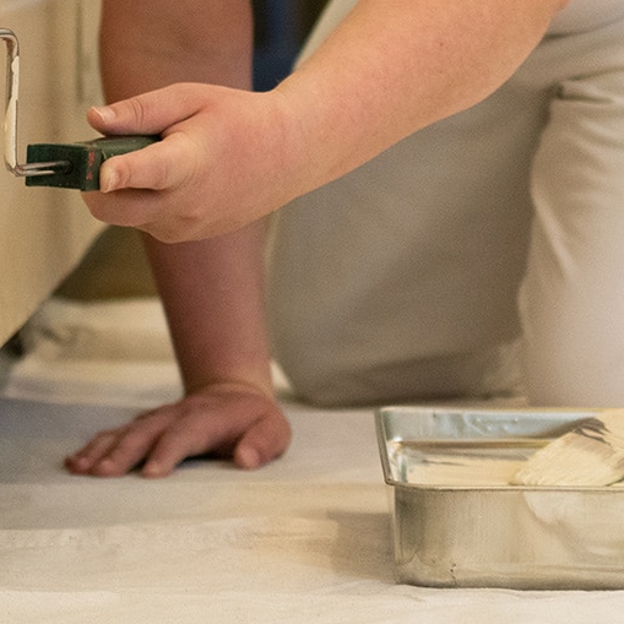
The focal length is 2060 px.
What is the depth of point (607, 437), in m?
1.556
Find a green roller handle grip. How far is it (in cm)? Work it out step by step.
Pixel: (81, 159)
Endpoints: (26, 175), (158, 139)
Apparent size = √((158 - 26)² + (175 - 139)²) = 137 px
Physical size ≈ 8.6 cm
Distance from the camera = focal length × physical size / apparent size = 2060 × 8.6 / 137 = 129.3 cm
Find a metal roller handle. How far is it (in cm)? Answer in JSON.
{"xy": [10, 99], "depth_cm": 140.2}
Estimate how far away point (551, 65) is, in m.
1.927
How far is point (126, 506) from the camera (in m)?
1.656
